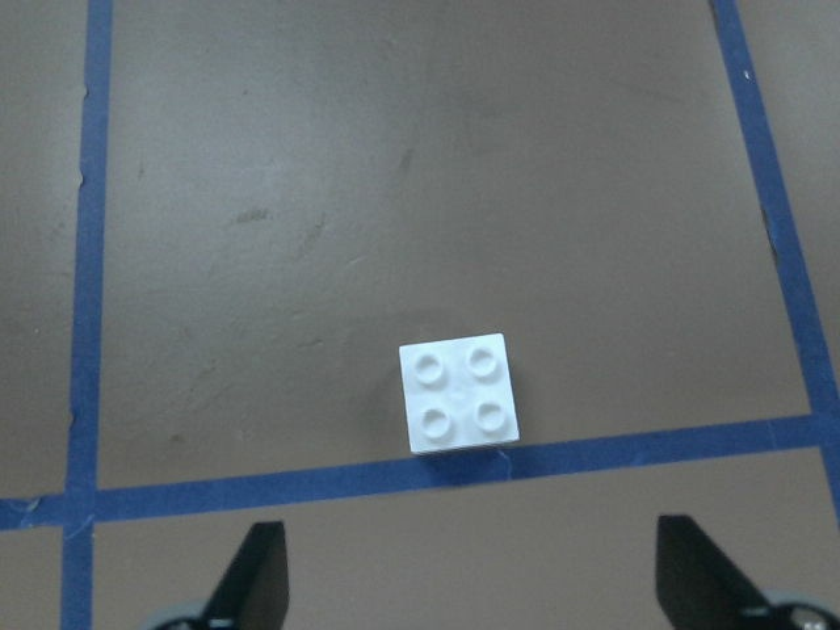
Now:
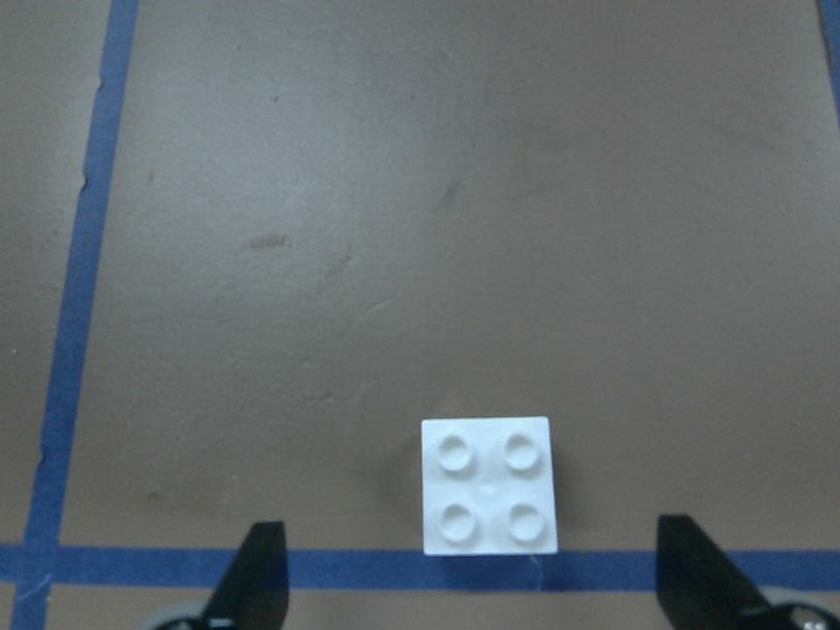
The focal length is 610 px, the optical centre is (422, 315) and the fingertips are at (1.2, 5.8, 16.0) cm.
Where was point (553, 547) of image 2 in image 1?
[515, 435]
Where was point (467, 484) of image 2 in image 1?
[441, 393]
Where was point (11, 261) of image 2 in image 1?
[25, 254]
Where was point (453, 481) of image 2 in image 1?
[429, 391]
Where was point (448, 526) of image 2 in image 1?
[428, 427]
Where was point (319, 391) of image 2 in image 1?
[310, 338]
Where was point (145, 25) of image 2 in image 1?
[120, 36]
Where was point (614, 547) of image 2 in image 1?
[568, 438]
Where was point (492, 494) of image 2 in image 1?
[462, 398]
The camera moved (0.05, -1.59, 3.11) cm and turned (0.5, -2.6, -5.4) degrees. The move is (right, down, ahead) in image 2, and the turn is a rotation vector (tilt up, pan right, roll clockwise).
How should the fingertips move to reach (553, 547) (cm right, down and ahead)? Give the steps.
Same point in image 1: (515, 435)
Lens distortion: small
Corrected for the turn = (515, 435) rotated by (-0.5, 2.6, 5.4) degrees = (532, 451)
Shift in y = 451 − 547 = -96 px
Pixels from centre = 451 − 315 = 136 px
Depth = (focal length × move down − pixels from centre × move ahead) / shift = (610 × (-1.59) − 136 × 3.11) / (-96) = (-969.9 − 422.96) / (-96) = -1392.86 / (-96) = 14.5 cm
Right of the camera = (x − centre x) × depth / focal length = (553 − 422) × 14.5 / 610 = 3.1 cm
Down from the camera = (y − centre y) × depth / focal length = (547 − 315) × 14.5 / 610 = 5.5 cm
Offset = (right, down, depth) − fingertips = (3.1, 5.5, 14.5) − (1.2, 5.8, 16.0) = (1.9, -0.3, -1.5) cm
If I closed now, would that point be between the fingertips? yes
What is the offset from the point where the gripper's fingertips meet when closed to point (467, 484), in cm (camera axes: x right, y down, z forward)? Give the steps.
Same point in image 1: (441, 393)
Lens distortion: small
Corrected for the turn = (441, 393) rotated by (-0.5, 2.6, 5.4) degrees = (461, 401)
Shift in y = 401 − 484 = -83 px
Pixels from centre = 401 − 315 = 86 px
Depth = (focal length × move down − pixels from centre × move ahead) / shift = (610 × (-1.59) − 86 × 3.11) / (-83) = (-969.9 − 267.46) / (-83) = -1237.36 / (-83) = 14.9 cm
Right of the camera = (x − centre x) × depth / focal length = (467 − 422) × 14.9 / 610 = 1.1 cm
Down from the camera = (y − centre y) × depth / focal length = (484 − 315) × 14.9 / 610 = 4.1 cm
Offset = (right, down, depth) − fingertips = (1.1, 4.1, 14.9) − (1.2, 5.8, 16.0) = (-0.1, -1.7, -1.1) cm
If I closed now, would that point be between the fingertips? maybe
